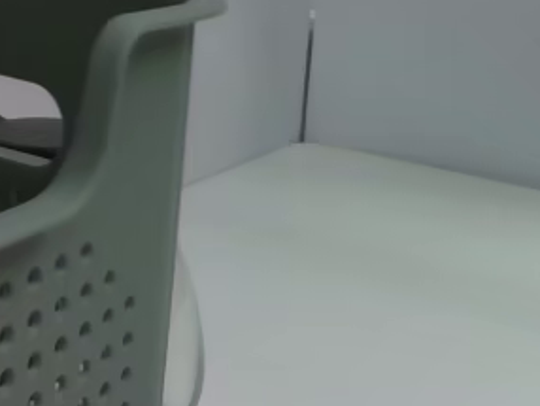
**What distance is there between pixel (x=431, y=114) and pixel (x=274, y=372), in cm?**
About 40.4 cm

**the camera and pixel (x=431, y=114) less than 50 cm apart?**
No

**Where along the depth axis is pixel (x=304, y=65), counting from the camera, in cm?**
About 90.4 cm

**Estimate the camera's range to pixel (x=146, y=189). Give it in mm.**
About 284 mm

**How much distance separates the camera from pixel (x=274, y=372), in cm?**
About 52.0 cm

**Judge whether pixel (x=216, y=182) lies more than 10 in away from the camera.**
Yes

